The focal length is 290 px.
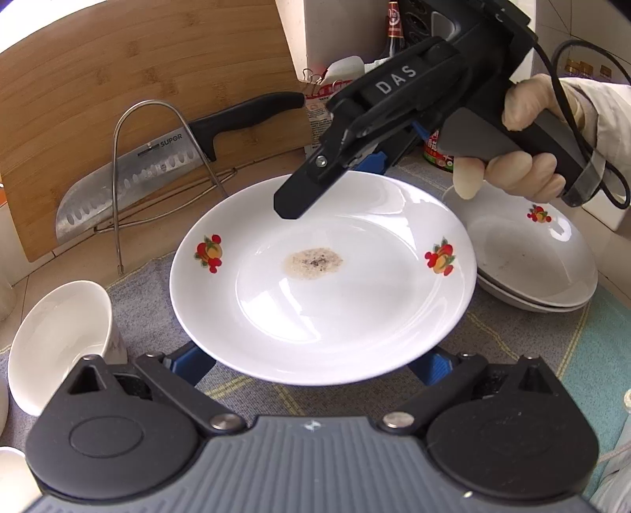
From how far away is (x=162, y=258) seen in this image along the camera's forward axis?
0.300m

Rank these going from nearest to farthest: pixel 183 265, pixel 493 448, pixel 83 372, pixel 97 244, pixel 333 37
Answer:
pixel 493 448 → pixel 83 372 → pixel 183 265 → pixel 97 244 → pixel 333 37

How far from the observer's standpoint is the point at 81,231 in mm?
257

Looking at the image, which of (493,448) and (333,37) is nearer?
(493,448)

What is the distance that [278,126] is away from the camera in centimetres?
33.8

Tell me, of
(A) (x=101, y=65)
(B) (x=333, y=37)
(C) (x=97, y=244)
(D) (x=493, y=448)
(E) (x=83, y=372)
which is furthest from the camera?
(B) (x=333, y=37)

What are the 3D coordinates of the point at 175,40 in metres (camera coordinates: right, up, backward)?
(-0.163, 0.267, -0.246)

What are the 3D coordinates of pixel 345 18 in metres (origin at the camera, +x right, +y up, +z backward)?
(0.055, 0.414, -0.365)

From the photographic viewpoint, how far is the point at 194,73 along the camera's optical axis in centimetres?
27.3

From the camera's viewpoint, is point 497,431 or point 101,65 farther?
point 101,65

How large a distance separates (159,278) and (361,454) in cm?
28.4

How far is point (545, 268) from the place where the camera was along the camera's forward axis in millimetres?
243

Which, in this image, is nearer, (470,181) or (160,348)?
(470,181)

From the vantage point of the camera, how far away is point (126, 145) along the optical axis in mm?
258

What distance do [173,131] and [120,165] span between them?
0.230ft

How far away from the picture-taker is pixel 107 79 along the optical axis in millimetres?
221

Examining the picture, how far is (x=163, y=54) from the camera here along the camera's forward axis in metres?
0.245

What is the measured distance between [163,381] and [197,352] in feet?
0.128

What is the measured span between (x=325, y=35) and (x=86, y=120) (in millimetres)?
376

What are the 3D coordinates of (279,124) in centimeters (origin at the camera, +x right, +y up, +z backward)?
(-4.1, 17.5, -33.8)

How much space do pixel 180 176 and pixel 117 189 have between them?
0.247ft

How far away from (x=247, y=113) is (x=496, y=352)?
35.0 centimetres

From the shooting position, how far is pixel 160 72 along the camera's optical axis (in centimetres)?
25.2
